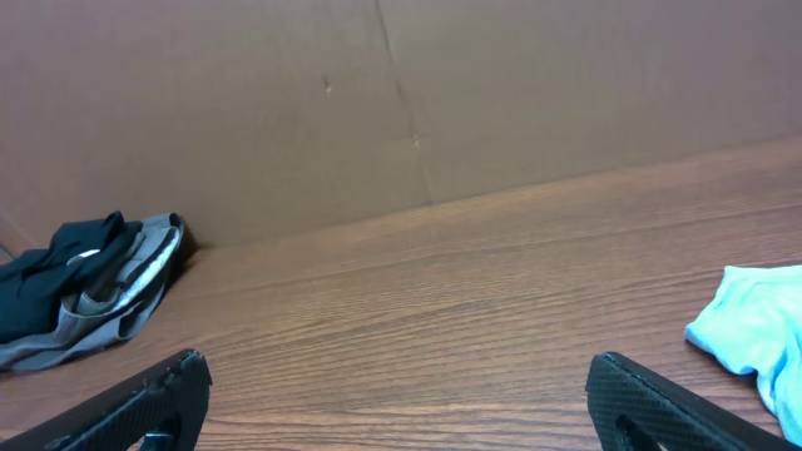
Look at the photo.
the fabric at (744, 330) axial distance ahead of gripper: 5.8in
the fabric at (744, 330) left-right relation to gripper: Right
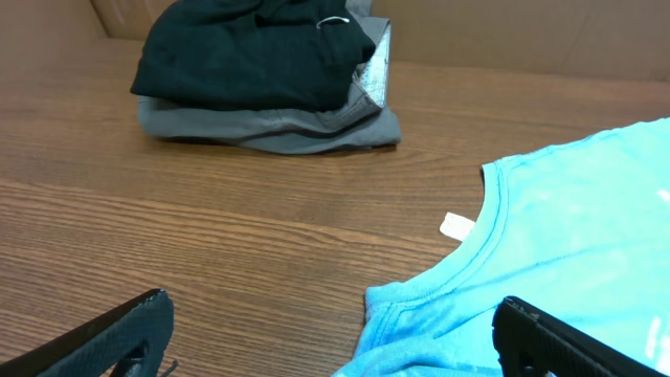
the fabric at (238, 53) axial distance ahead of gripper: 10.9in
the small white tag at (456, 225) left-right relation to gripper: Right
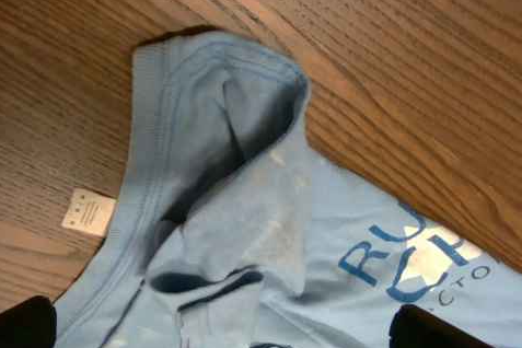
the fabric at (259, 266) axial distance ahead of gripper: 3.9in
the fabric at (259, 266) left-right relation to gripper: Right
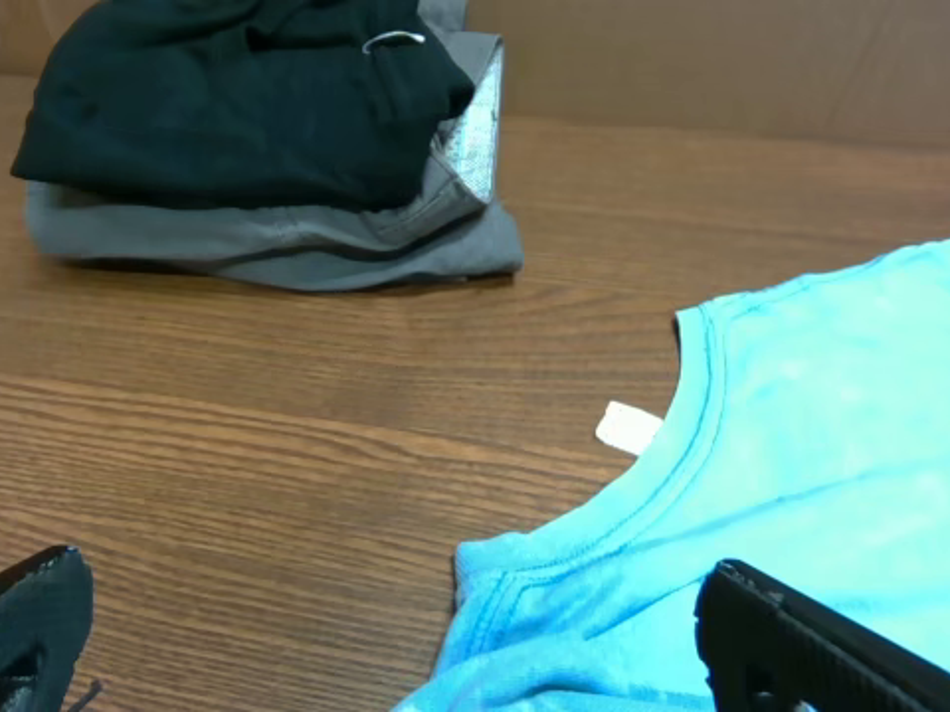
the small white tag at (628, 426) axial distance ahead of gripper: 6.7in
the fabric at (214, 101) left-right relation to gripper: Left
